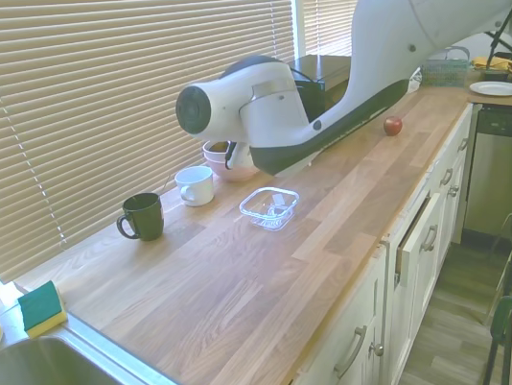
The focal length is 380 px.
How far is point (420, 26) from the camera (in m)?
0.39
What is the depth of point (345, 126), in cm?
47.6
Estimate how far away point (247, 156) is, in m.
0.75
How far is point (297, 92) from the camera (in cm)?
56.4
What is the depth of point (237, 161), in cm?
71.7
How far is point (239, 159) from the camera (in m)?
0.72
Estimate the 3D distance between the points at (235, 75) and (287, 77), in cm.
7.4
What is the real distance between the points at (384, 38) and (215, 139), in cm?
29.5
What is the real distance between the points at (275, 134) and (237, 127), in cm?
8.6
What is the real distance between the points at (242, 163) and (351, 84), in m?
0.34
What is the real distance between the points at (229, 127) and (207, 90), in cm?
6.6
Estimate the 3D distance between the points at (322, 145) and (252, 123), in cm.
11.0
